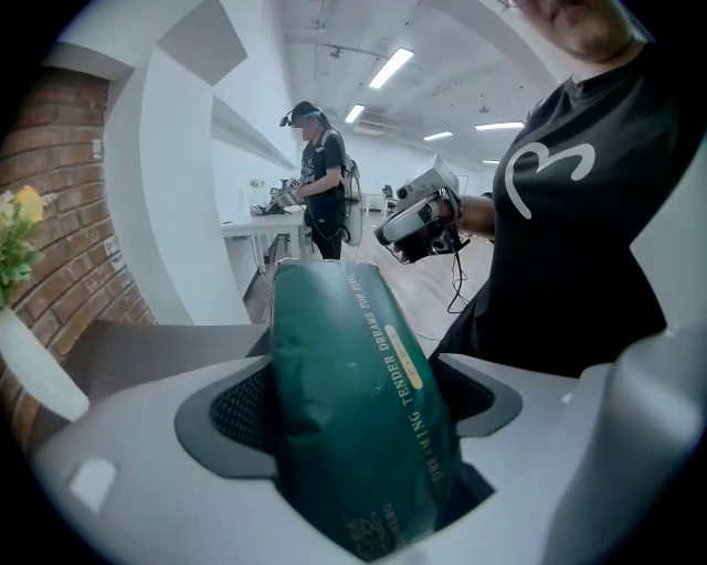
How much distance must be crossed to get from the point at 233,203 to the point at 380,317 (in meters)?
1.503

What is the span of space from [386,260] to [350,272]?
2407 mm

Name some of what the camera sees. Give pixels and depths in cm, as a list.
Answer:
- packet (348,407): 6.4 cm

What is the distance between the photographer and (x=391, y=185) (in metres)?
4.807

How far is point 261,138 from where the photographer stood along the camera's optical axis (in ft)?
4.027

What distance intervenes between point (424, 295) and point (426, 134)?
5393 mm

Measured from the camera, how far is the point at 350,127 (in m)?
3.888

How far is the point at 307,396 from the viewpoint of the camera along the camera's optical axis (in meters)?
0.066

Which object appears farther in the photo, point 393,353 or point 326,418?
point 393,353

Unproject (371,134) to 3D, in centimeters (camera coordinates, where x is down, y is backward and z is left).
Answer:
(-438.7, -403.2, -49.4)

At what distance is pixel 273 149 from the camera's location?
5.646 feet

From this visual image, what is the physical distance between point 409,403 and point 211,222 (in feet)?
2.944

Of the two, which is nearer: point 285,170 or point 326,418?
point 326,418

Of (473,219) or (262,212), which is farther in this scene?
(262,212)

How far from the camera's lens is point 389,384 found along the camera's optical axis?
2.89 inches

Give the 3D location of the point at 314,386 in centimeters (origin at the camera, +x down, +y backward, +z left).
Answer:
(5.1, -7.0, 1.9)

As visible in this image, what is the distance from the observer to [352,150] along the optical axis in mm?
4250

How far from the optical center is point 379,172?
462.5cm
